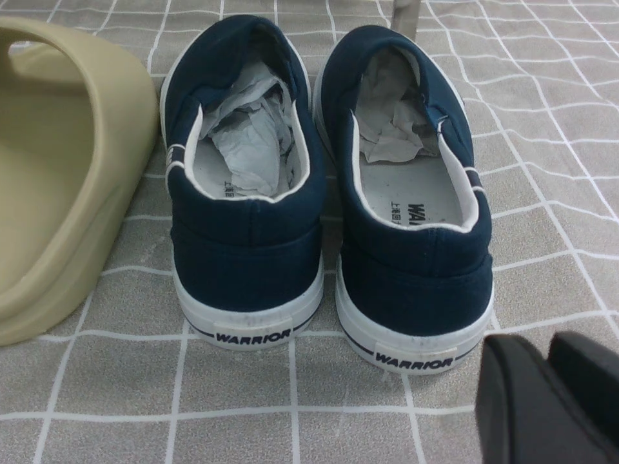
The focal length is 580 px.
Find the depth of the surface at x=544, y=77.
Maybe 18.4 in.
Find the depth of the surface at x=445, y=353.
Maybe 9.8 in.
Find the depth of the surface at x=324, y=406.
Maybe 9.8 in.
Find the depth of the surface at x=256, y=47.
Maybe 12.1 in.
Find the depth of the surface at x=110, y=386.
Maybe 9.9 in.
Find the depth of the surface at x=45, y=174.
Maybe 12.9 in.
